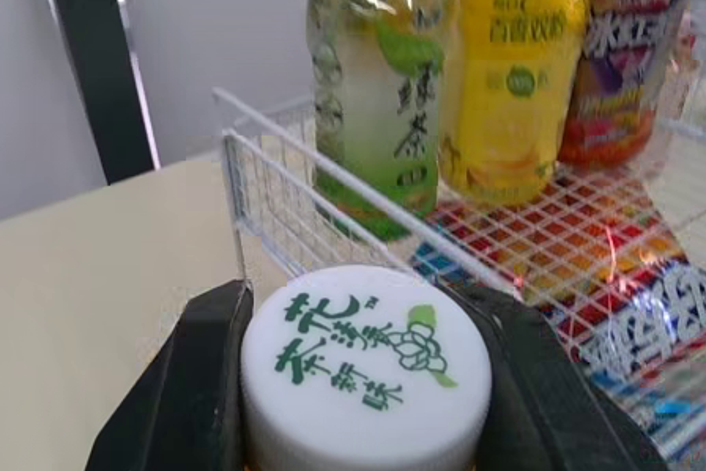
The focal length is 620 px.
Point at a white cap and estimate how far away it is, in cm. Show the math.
Pixel: (366, 369)
Endpoints: (245, 405), (487, 405)
Span in the image = 487 − 245 = 242 px
True span ≈ 2.8 cm
Depth = focal length × true span / span in the image = 620 × 2.8 / 242 = 7.2 cm
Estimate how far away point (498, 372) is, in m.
0.07
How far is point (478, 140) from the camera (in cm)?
29.2
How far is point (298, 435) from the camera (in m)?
0.07
